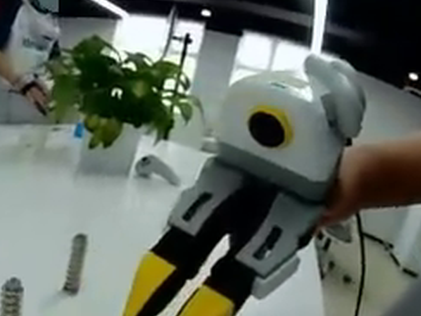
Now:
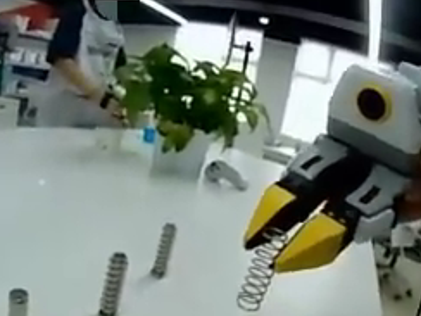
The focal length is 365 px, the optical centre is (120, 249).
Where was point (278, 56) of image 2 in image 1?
[220, 47]
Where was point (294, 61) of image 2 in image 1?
[235, 53]
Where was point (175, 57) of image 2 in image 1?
[105, 49]
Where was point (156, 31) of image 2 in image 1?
[96, 24]
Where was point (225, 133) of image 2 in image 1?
[157, 127]
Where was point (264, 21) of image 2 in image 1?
[206, 13]
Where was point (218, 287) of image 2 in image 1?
hidden
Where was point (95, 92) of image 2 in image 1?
[26, 87]
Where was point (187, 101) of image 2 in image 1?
[117, 94]
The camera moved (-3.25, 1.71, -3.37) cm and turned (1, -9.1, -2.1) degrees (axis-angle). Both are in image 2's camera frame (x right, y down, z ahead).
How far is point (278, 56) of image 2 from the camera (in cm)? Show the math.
In image 1: (220, 47)
Lens distortion: too large to triangulate
Depth by eye ≈ 432.0 cm
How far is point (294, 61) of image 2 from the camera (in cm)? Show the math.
In image 1: (235, 53)
Lens distortion: too large to triangulate
Depth by eye ≈ 421.1 cm
